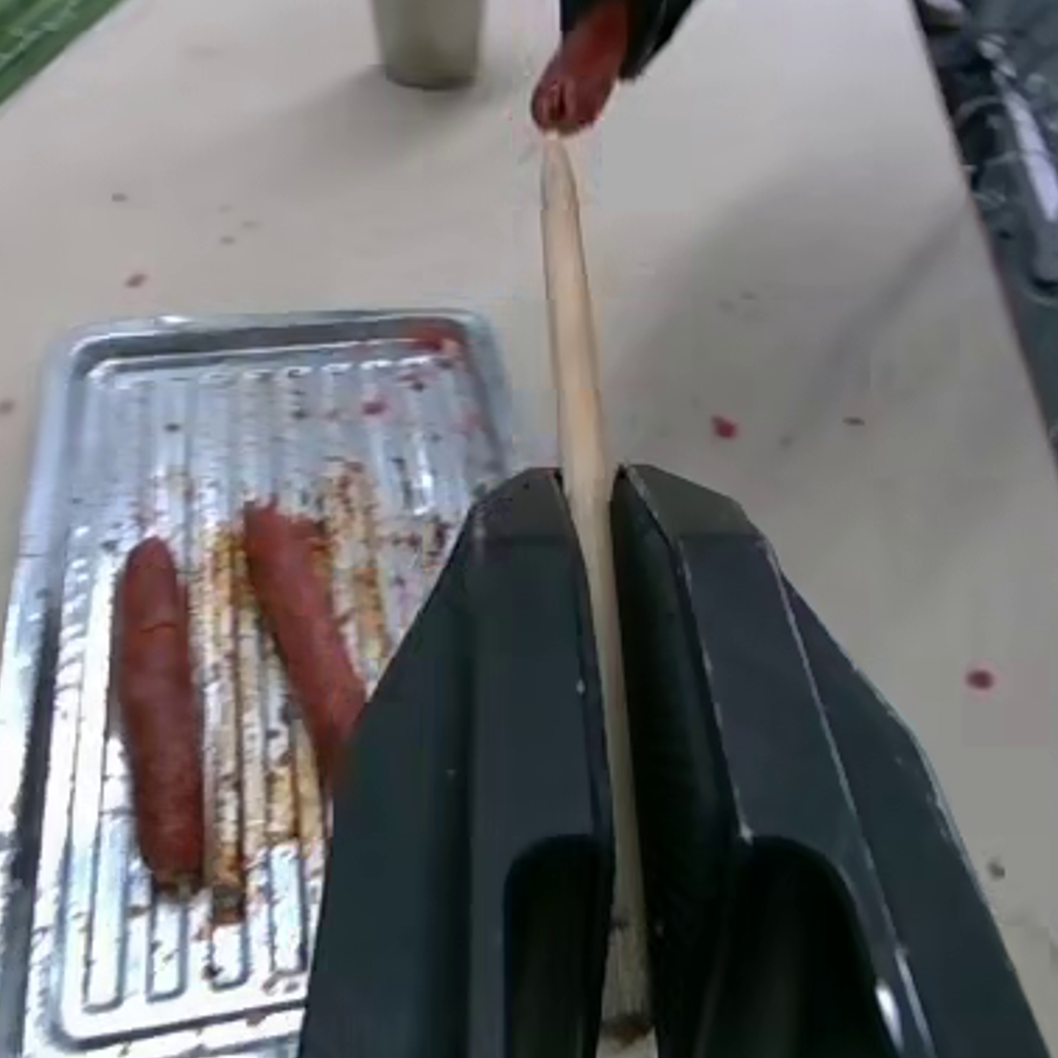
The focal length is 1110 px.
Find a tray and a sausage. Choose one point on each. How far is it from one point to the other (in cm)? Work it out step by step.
Tray: pixel (110, 992), depth ≈ 22.0 cm
Sausage: pixel (155, 673), depth ≈ 25.7 cm
Offset across the image ≈ 5.6 cm
Depth offset = 25.7 - 22.0 = 3.7 cm
Straight-line distance = sqrt(offset across the image^2 + depth offset^2) = sqrt(5.6^2 + 3.7^2) = 6.7 cm
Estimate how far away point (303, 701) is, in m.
0.252
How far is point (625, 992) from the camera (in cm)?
6.9
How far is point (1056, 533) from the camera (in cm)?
32.5
